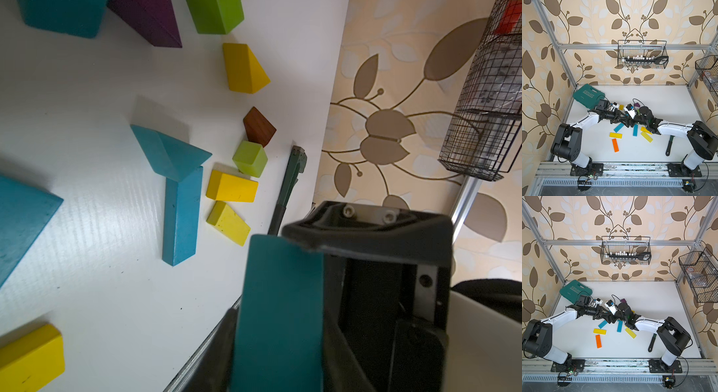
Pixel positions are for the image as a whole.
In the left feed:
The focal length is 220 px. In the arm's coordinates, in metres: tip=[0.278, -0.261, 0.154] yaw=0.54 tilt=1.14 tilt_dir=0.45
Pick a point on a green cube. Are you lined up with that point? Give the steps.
Green cube: at (251, 158)
Going straight down, the gripper lands at: (83, 226)
Offset right in the picture ≈ 0.165 m
Offset up in the picture ≈ -0.015 m (as if seen from straight overhead; perspective puts the point's pixel above the landing spot)
Picture right, in the arm's axes = (cos(yaw), sin(yaw)) = (cos(0.54), sin(0.54)) = (0.858, 0.514)
Picture up, in the arm's axes = (-sin(yaw), cos(yaw)) = (-0.514, 0.858)
Move = offset right × picture right + offset up × picture up = 0.165 × (0.858, 0.514) + (-0.015) × (-0.514, 0.858) = (0.149, 0.072) m
Goal = tip + move = (0.278, -0.261) + (0.149, 0.072) = (0.427, -0.189) m
Distance to move = √(0.149² + 0.072²) = 0.165 m
Lined up (within 0.02 m)? 0.165 ≥ 0.02, so no
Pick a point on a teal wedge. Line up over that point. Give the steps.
Teal wedge: at (171, 152)
Going straight down, the gripper lands at: (83, 226)
Offset right in the picture ≈ 0.055 m
Offset up in the picture ≈ 0.033 m
Picture right, in the arm's axes = (cos(yaw), sin(yaw)) = (cos(0.54), sin(0.54)) = (0.858, 0.514)
Picture up, in the arm's axes = (-sin(yaw), cos(yaw)) = (-0.514, 0.858)
Move = offset right × picture right + offset up × picture up = 0.055 × (0.858, 0.514) + 0.033 × (-0.514, 0.858) = (0.030, 0.057) m
Goal = tip + move = (0.278, -0.261) + (0.030, 0.057) = (0.308, -0.204) m
Distance to move = √(0.030² + 0.057²) = 0.064 m
Lined up to begin with (within 0.02 m)? 0.064 ≥ 0.02, so no
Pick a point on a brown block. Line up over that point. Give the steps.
Brown block: at (258, 126)
Going straight down, the gripper lands at: (83, 226)
Offset right in the picture ≈ 0.199 m
Offset up in the picture ≈ 0.013 m
Picture right, in the arm's axes = (cos(yaw), sin(yaw)) = (cos(0.54), sin(0.54)) = (0.858, 0.514)
Picture up, in the arm's axes = (-sin(yaw), cos(yaw)) = (-0.514, 0.858)
Move = offset right × picture right + offset up × picture up = 0.199 × (0.858, 0.514) + 0.013 × (-0.514, 0.858) = (0.164, 0.113) m
Goal = tip + move = (0.278, -0.261) + (0.164, 0.113) = (0.442, -0.148) m
Distance to move = √(0.164² + 0.113²) = 0.199 m
Lined up to begin with (within 0.02 m)? 0.199 ≥ 0.02, so no
